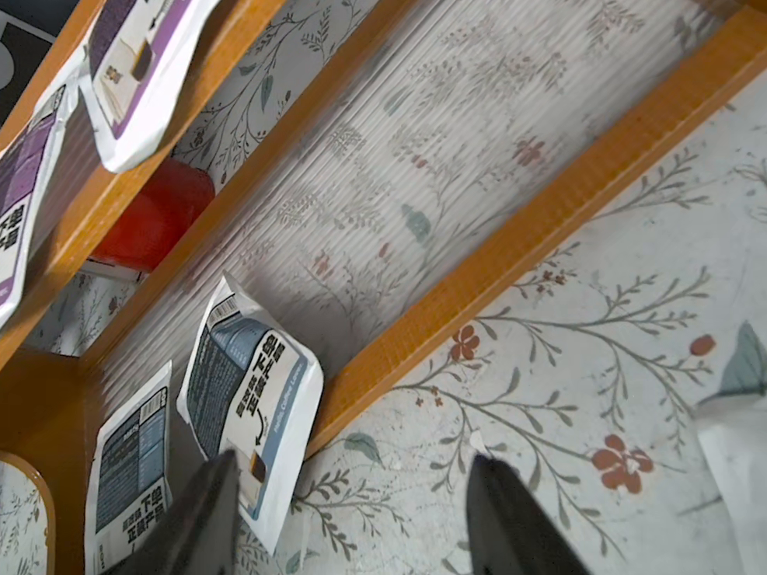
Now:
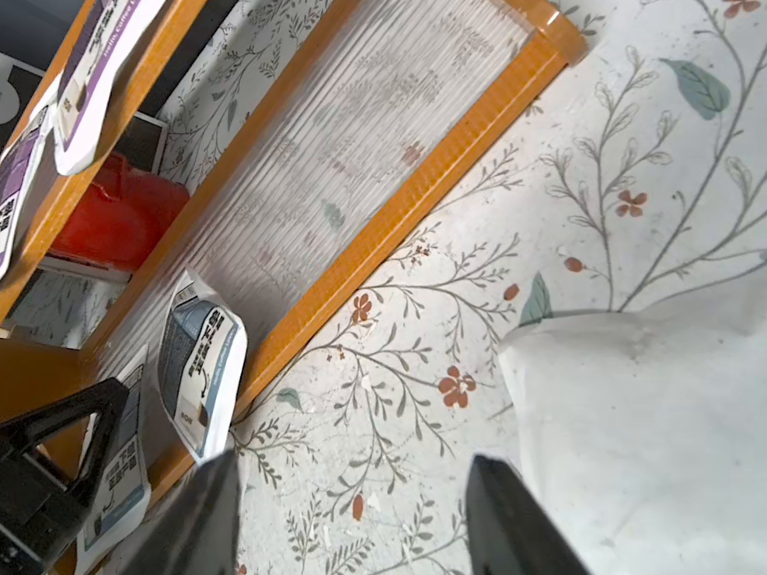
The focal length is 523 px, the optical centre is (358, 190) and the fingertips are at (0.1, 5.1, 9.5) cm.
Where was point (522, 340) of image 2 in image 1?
[738, 417]
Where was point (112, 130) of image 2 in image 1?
[186, 109]
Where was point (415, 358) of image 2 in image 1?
[551, 417]
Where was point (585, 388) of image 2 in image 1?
out of view
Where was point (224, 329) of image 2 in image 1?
[287, 362]
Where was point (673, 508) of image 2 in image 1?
out of view
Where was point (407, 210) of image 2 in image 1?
[550, 230]
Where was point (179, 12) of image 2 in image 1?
out of view
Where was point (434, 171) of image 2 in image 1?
[590, 180]
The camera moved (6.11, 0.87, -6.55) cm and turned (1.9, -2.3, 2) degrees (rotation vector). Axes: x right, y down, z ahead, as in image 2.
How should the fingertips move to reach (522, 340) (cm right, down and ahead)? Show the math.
In image 1: (738, 417)
Lens distortion: small
With the camera's turn undone = (738, 417) rotated by (-1.9, 2.3, -2) degrees = (786, 431)
Disparity in x = 786 − 522 = 264 px
Pixels from centre = 786 − 358 = 428 px
Depth = (focal length × move right − pixels from centre × move ahead) ÷ disparity = (523 × 6.11 − 428 × (-6.55)) ÷ 264 = (3195.53 − (-2803.4)) ÷ 264 = 5998.93 ÷ 264 = 22.7 cm
Right of the camera ≈ 7.1 cm
Down from the camera ≈ 6.1 cm
Offset = (right, down, depth) − fingertips = (7.1, 6.1, 22.7) − (0.1, 5.1, 9.5) = (7.0, 1.0, 13.2) cm
Would closing now pinch that exact spot? no
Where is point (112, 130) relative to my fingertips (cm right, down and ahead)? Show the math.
In image 1: (186, 109)
Lens distortion: small
With the camera's turn undone = (186, 109) rotated by (-1.9, 2.3, -2) degrees = (207, 133)
Disparity in x = 207 − 112 = 95 px
Pixels from centre = 207 − 358 = -151 px
Depth = (focal length × move right − pixels from centre × move ahead) ÷ disparity = (523 × 6.11 − (-151) × (-6.55)) ÷ 95 = (3195.53 − 989.05) ÷ 95 = 2206.48 ÷ 95 = 23.2 cm
Right of the camera ≈ -11.0 cm
Down from the camera ≈ -2.5 cm
Offset = (right, down, depth) − fingertips = (-11.0, -2.5, 23.2) − (0.1, 5.1, 9.5) = (-11.1, -7.6, 13.7) cm
Would closing now pinch that exact spot? no
